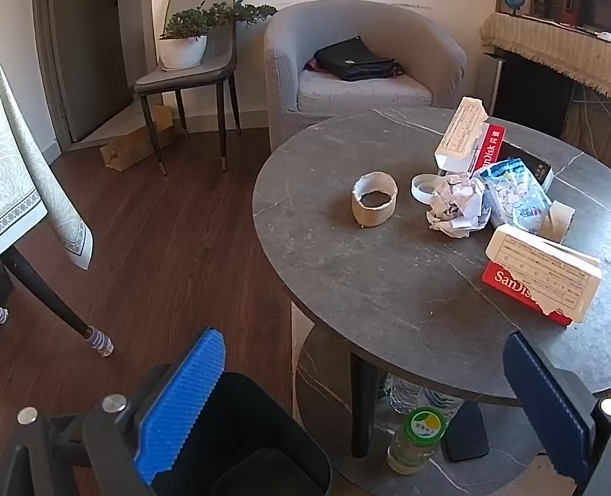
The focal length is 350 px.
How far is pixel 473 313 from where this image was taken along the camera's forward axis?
0.210 m

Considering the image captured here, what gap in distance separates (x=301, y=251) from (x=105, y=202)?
142.7 centimetres

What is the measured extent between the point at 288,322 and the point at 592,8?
1.982 m

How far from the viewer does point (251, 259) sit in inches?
41.30

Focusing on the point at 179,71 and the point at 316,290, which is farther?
the point at 179,71

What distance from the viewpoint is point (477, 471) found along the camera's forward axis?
42.7 centimetres

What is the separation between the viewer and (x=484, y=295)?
0.725ft

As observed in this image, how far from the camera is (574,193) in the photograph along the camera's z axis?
31.4 cm

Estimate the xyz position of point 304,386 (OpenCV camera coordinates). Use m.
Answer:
(-0.008, 0.243, 0.589)

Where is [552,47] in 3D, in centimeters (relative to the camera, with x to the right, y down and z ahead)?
(92.2, -78.0, 94.1)

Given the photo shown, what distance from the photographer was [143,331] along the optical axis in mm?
858

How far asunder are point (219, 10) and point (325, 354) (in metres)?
1.436

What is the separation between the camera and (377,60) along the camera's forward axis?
4.128 feet

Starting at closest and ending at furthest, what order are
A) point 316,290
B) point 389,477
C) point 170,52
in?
point 316,290
point 389,477
point 170,52

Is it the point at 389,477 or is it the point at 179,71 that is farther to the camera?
the point at 179,71

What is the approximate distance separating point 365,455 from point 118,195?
1.426 meters

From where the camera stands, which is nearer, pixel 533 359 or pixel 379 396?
pixel 533 359

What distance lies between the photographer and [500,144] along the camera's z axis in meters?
0.298

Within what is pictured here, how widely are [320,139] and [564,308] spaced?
0.341 meters

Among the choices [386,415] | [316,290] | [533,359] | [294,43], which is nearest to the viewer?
[533,359]

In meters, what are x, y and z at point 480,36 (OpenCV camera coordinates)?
(0.883, -1.122, 1.434)

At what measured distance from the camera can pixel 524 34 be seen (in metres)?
1.098

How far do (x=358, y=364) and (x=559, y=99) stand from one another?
180.6 cm
